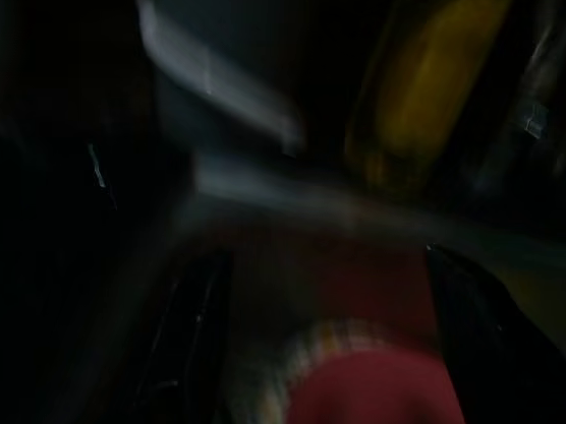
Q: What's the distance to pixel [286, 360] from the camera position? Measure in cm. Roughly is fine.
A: 36cm
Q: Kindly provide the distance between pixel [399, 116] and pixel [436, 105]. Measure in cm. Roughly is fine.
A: 3cm
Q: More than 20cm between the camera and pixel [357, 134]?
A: Yes
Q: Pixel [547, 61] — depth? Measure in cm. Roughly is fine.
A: 29cm
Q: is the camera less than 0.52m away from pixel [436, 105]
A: Yes
